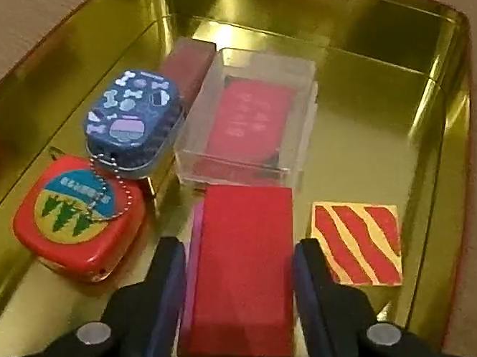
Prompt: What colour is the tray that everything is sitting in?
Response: Shiny gold

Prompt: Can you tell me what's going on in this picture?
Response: A gripper with two dark fingers is at a red rectangular block in a shiny tray that also holds small decorated tins, a clear plastic box and a striped square.

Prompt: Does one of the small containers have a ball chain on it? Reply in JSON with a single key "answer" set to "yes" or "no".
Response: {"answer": "yes"}

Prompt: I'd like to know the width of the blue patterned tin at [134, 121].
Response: 35 millimetres

